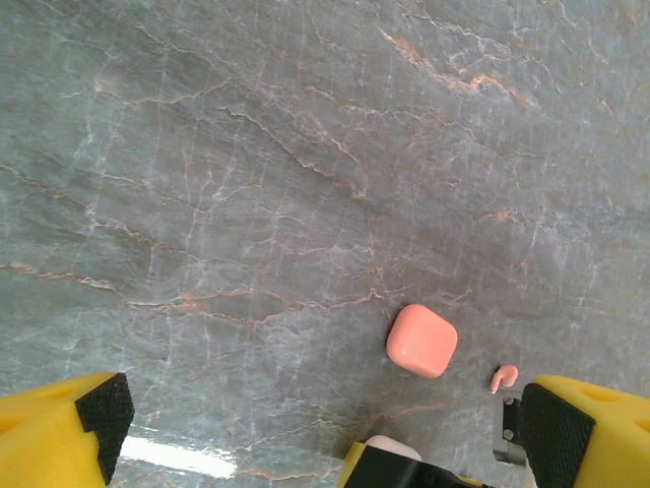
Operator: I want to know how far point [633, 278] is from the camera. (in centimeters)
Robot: 53.2
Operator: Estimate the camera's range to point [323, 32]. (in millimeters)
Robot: 227
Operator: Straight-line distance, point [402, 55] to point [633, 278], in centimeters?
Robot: 48.6
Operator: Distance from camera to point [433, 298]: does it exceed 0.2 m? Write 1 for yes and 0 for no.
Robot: 1
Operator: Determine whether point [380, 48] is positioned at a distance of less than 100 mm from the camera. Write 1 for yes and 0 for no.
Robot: 0
